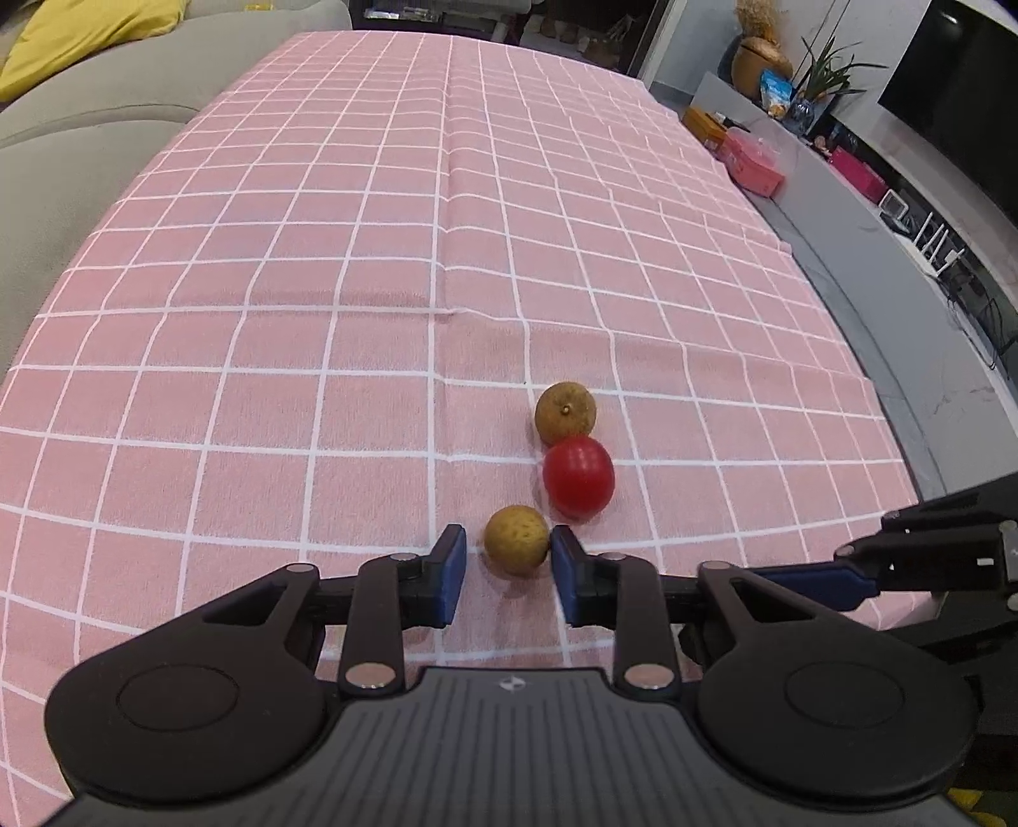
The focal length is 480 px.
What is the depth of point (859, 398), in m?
0.30
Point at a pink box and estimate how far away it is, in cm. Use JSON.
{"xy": [751, 162], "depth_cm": 150.3}
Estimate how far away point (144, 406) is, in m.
0.17
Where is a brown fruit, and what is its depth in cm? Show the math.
Position in the image: (567, 409)
Endpoints: (534, 420), (596, 402)
Span in the image = √((596 - 534)² + (420 - 402)²) = 65 px
True span ≈ 2.7 cm
Depth = focal length · true span / span in the image = 480 · 2.7 / 65 = 19.9 cm
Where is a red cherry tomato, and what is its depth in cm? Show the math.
Position in the image: (578, 466)
Endpoints: (565, 439), (594, 515)
Span in the image = √((594 - 565)² + (515 - 439)²) = 81 px
True span ≈ 3.1 cm
Depth = focal length · true span / span in the image = 480 · 3.1 / 81 = 18.4 cm
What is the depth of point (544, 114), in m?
0.43
